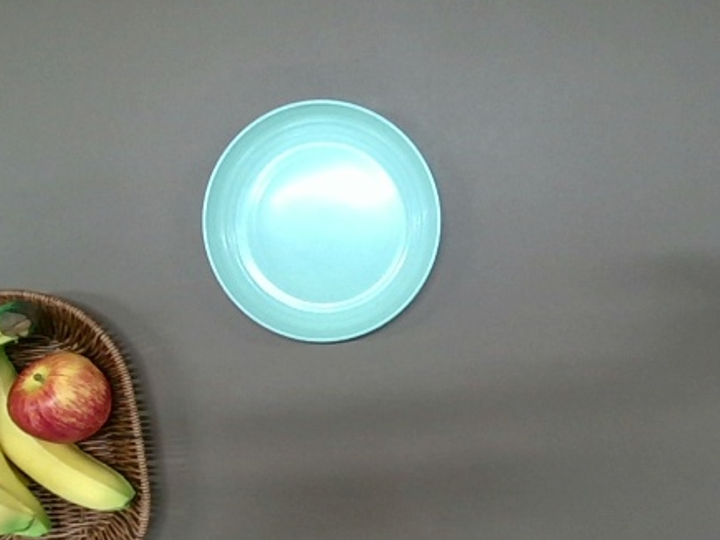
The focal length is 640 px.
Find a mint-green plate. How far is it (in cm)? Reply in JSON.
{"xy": [321, 209], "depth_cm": 54.5}
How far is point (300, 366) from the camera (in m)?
0.568
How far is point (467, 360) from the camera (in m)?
0.562
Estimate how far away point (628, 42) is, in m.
0.529
